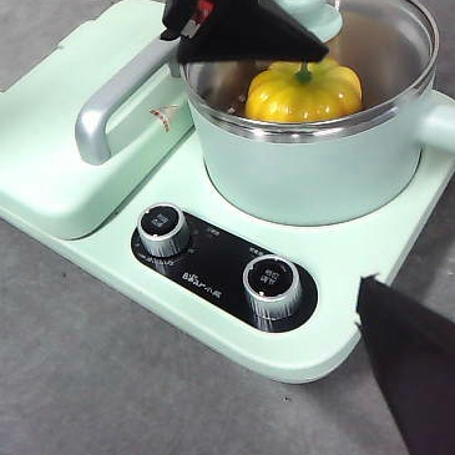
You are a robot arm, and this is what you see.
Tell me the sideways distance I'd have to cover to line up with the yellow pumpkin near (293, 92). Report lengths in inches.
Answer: 3.9in to the right
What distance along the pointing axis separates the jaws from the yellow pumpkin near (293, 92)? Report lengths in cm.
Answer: About 27.8cm
